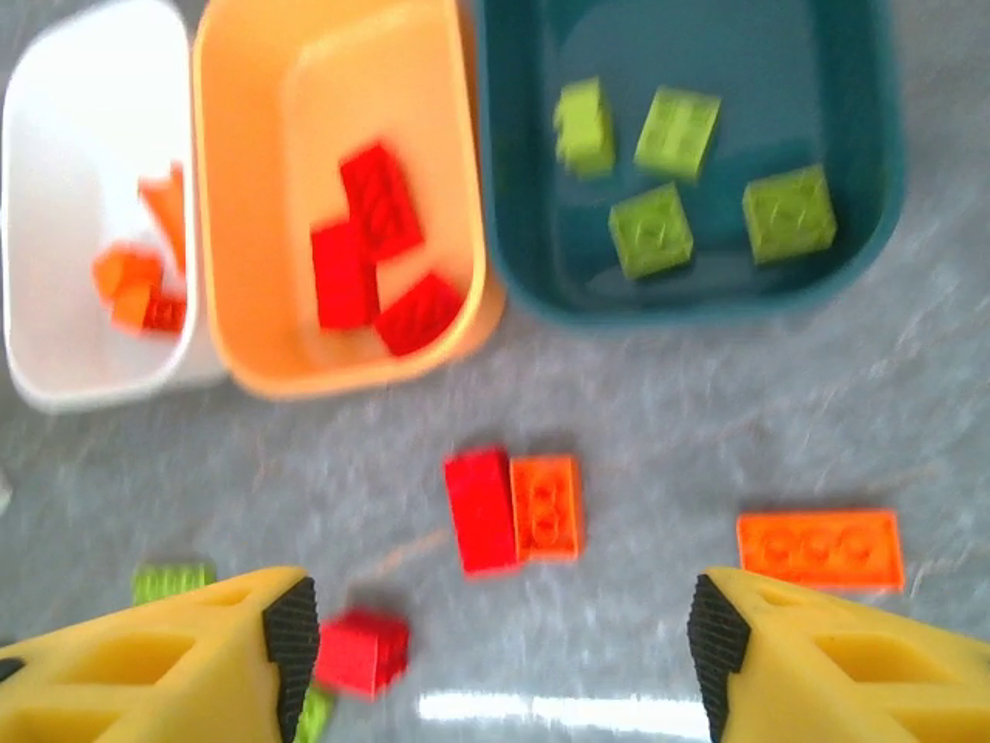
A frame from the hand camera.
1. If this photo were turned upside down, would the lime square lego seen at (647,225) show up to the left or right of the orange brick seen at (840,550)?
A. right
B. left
A. right
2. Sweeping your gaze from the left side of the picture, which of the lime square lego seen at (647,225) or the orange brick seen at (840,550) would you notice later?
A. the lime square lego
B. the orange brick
B. the orange brick
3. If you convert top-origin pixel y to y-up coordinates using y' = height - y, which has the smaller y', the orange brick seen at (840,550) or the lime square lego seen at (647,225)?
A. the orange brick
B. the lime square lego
A. the orange brick
